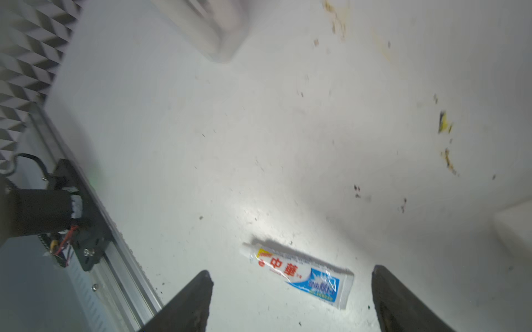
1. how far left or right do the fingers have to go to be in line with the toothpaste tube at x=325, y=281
Right by 38 millimetres
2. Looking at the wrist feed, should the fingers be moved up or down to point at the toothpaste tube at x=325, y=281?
Down
